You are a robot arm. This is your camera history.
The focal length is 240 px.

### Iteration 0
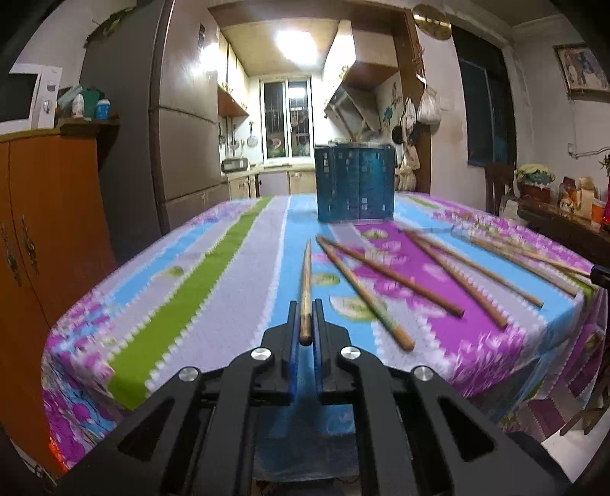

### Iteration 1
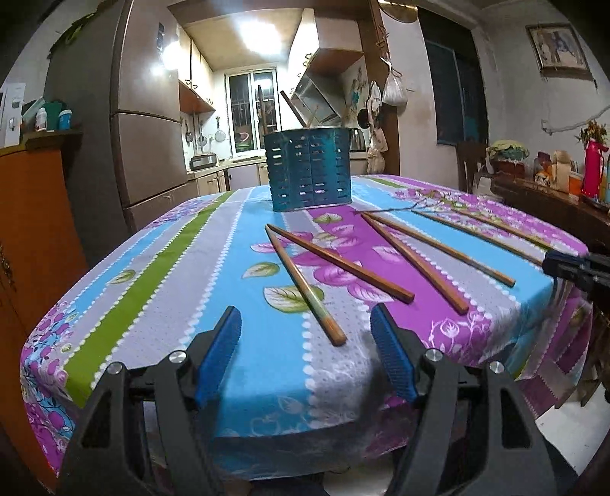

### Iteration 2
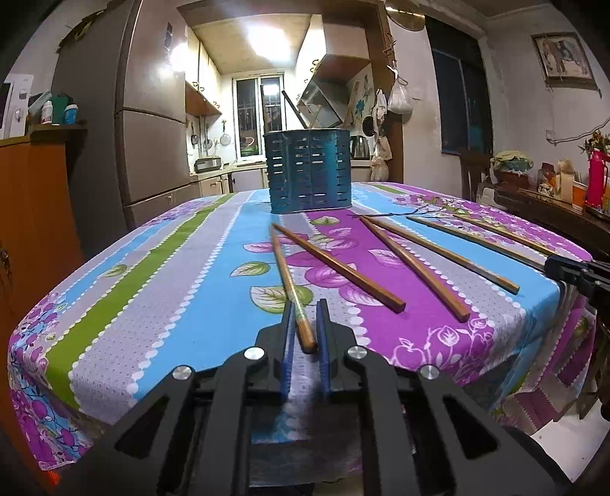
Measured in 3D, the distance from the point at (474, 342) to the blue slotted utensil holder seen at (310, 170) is 13in.
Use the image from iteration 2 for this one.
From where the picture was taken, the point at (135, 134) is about 23in away.
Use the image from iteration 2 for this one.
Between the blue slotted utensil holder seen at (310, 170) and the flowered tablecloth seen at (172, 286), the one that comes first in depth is the flowered tablecloth.
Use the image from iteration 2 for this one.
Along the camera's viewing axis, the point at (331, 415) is 3in out.
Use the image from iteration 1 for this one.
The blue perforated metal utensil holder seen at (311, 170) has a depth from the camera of 15in.
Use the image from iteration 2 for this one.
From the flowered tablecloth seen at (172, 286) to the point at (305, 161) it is 11in.
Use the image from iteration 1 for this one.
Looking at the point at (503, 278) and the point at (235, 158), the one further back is the point at (235, 158).
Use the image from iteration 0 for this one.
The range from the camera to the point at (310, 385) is 4in.
